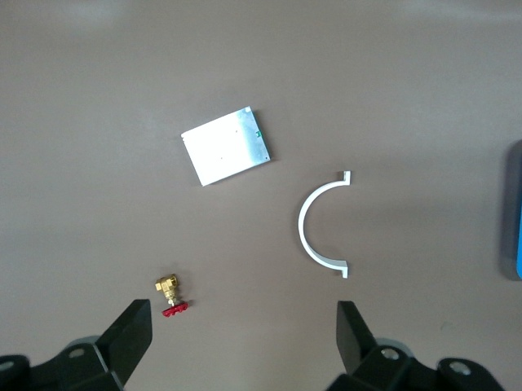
Sideways, where's the silver plate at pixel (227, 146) compared to the fingertips?
[A] right by 54 mm
[B] left by 54 mm
Answer: [B]
In gripper-forward terms, how far away is the silver plate from the tips?
[A] 398 mm
[B] 683 mm
[C] 1174 mm
Answer: [A]
To aim at the silver plate, must I shift up or down in what my camera sees?
[A] up
[B] down
Answer: [A]
